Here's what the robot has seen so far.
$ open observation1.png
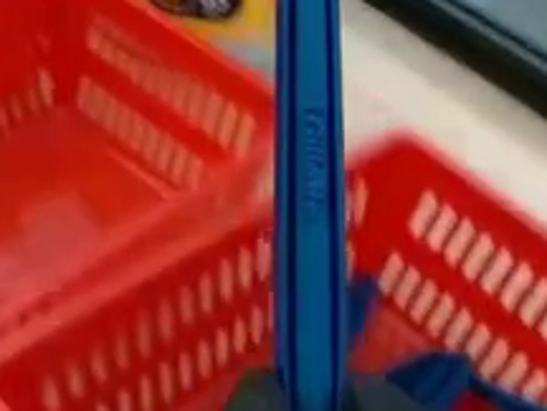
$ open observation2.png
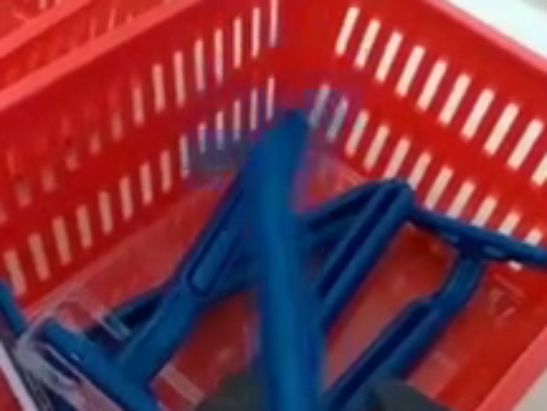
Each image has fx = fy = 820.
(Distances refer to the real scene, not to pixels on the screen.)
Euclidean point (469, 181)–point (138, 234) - 0.089 meters
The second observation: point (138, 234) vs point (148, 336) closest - point (148, 336)
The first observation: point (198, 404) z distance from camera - 0.236 meters
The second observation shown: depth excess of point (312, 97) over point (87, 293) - 0.031 meters
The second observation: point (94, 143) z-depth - 0.191 meters
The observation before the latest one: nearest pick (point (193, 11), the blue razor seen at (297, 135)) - the blue razor seen at (297, 135)
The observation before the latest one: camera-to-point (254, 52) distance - 0.351 meters
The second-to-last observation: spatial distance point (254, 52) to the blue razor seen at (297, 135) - 0.250 meters
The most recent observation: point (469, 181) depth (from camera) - 0.220 meters
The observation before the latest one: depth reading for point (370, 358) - 0.259 meters
